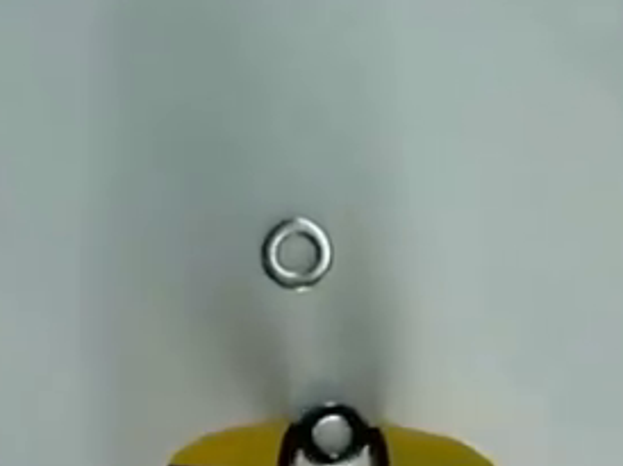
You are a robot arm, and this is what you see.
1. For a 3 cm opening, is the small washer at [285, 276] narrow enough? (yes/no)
yes
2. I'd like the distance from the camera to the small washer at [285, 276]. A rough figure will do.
13 cm
